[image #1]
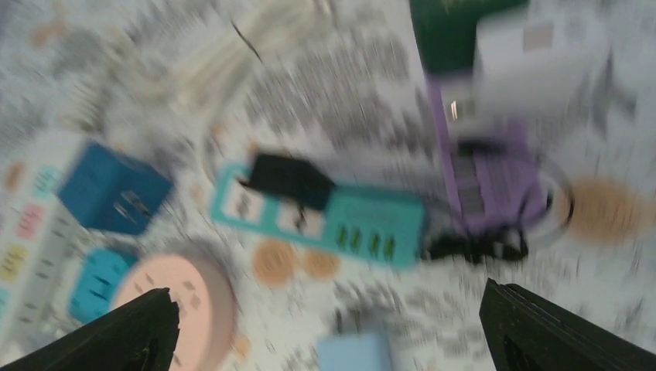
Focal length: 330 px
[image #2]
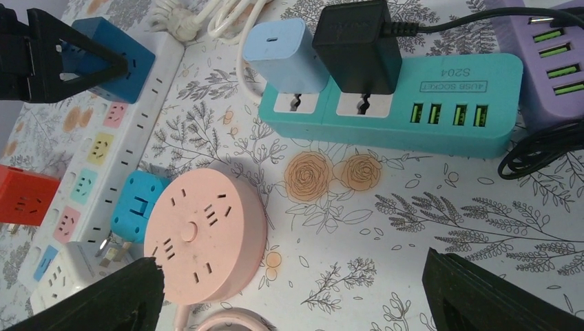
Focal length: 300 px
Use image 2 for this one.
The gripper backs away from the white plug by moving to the right.
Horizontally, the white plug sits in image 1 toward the right.
